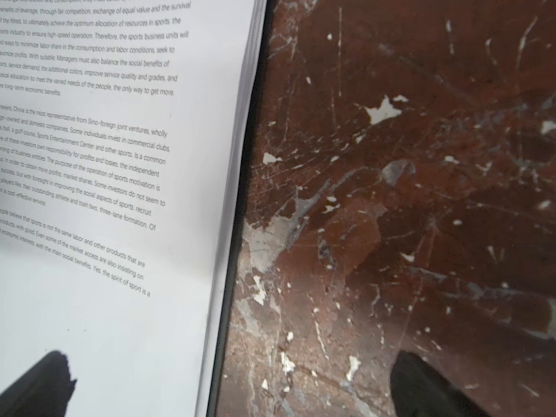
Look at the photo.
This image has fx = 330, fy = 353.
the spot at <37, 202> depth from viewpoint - 18.8 cm.
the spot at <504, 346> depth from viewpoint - 13.5 cm.
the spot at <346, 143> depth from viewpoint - 14.2 cm.
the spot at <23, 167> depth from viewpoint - 18.9 cm.
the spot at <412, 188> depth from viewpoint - 13.8 cm.
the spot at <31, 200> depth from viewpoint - 18.9 cm.
